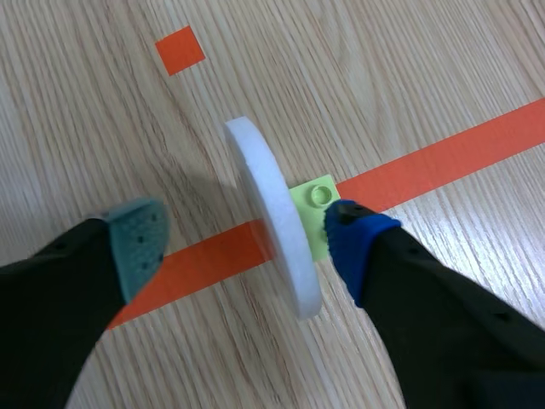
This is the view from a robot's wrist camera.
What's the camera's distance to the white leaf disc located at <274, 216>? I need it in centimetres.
About 8.5 cm from the camera.
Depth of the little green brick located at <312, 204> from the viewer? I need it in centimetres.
It's roughly 15.3 cm from the lens.
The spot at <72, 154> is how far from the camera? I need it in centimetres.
That's 16.0 cm.
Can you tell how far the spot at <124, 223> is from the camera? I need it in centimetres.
Its depth is about 11.0 cm.
